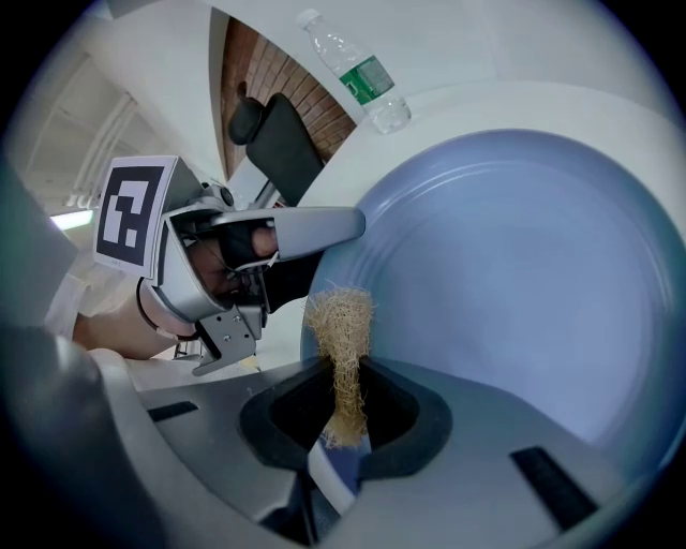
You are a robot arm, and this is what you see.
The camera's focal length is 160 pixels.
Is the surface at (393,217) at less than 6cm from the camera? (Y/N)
N
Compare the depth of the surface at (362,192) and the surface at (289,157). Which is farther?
Of the pair the surface at (362,192) and the surface at (289,157), the one farther out is the surface at (289,157).
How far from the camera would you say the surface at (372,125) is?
The z-distance from the camera to the surface at (372,125) is 27.5cm.
